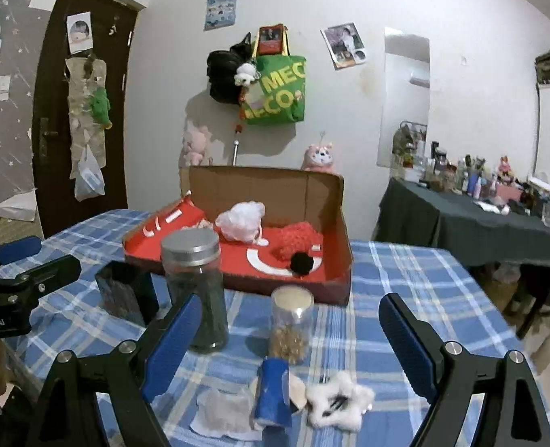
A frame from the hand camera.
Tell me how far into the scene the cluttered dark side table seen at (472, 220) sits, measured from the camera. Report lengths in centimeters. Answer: about 68.5 centimeters
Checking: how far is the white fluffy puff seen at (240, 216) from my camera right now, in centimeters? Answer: about 46.4 centimeters
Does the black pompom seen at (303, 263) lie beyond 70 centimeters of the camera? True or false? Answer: false
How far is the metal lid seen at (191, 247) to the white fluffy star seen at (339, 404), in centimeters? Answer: about 19.1 centimeters
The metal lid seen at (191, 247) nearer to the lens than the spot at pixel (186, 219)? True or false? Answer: true
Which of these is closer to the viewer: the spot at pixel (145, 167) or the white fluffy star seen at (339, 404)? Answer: the white fluffy star seen at (339, 404)
